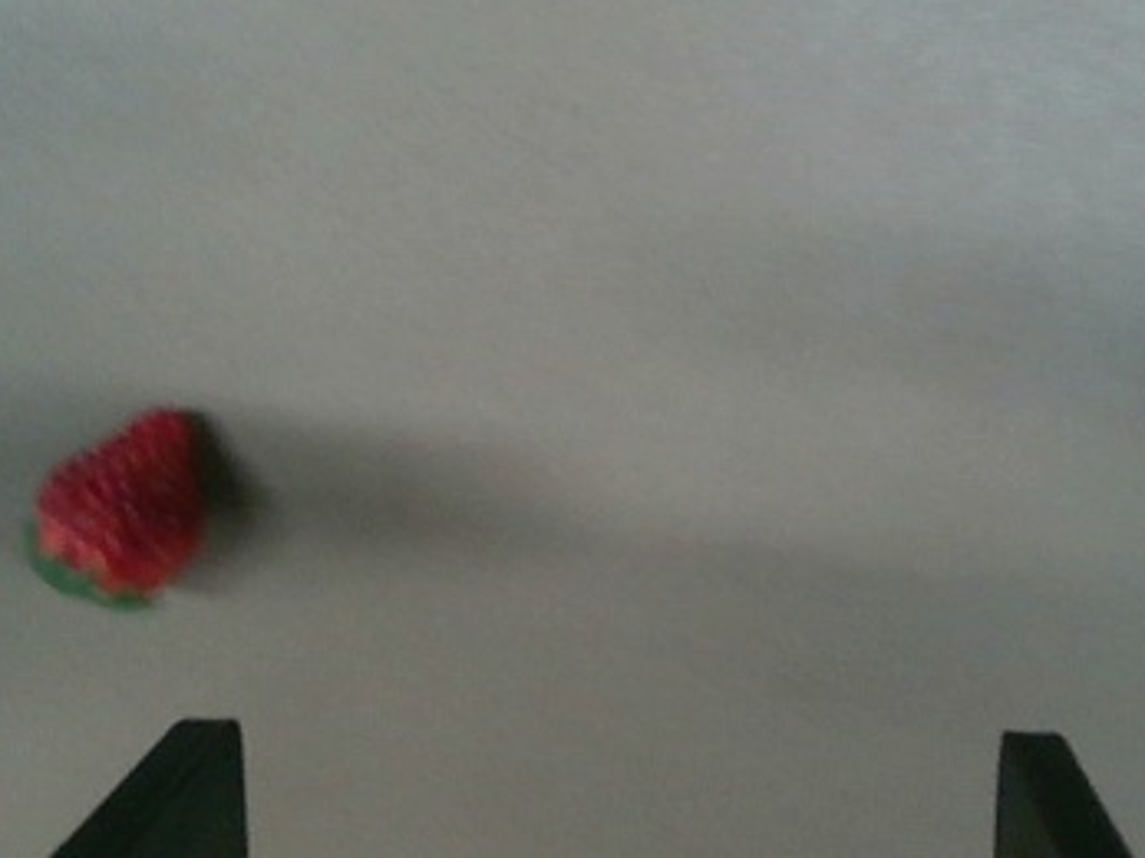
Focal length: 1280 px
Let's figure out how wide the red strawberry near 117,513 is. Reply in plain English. From the image, the width of the red strawberry near 117,513 is estimated at 0.029 metres.
